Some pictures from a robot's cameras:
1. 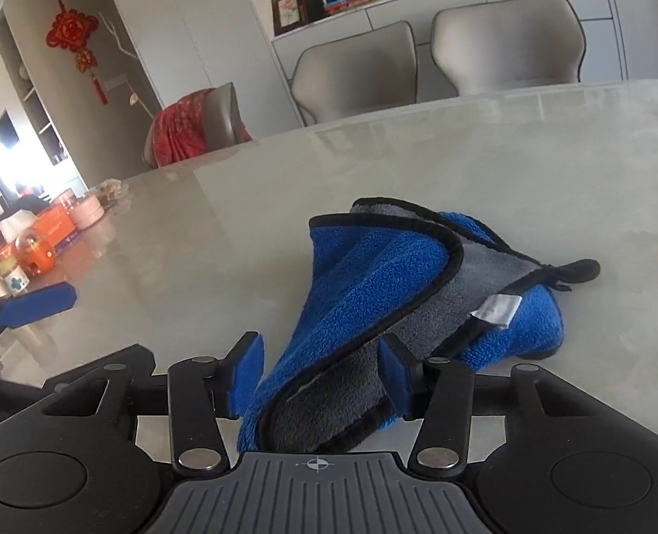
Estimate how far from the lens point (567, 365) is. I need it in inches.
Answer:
around 6.6 inches
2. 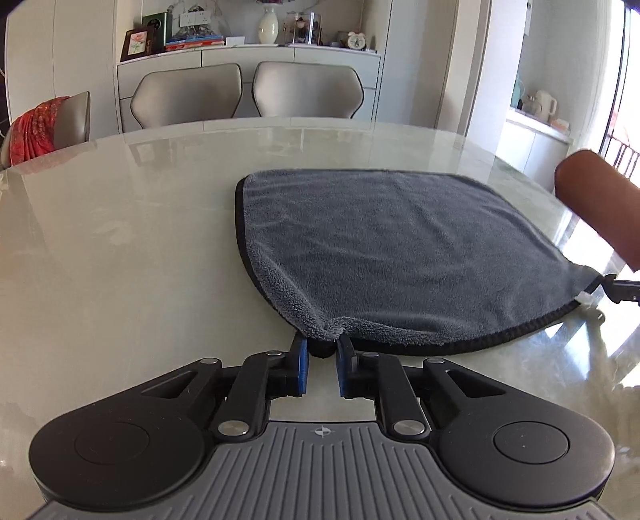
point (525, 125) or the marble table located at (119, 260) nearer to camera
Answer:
the marble table located at (119, 260)
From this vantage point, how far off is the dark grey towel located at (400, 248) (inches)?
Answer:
around 9.5 inches
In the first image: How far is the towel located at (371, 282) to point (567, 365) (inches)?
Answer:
around 4.3 inches
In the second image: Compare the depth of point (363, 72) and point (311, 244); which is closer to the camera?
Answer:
point (311, 244)
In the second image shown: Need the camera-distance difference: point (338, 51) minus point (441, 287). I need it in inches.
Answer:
around 32.4 inches
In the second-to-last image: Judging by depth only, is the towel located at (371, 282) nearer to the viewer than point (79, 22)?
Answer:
yes
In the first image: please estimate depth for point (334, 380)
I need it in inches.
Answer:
around 6.2 inches
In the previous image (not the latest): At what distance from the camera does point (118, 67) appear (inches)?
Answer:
around 100.5 inches
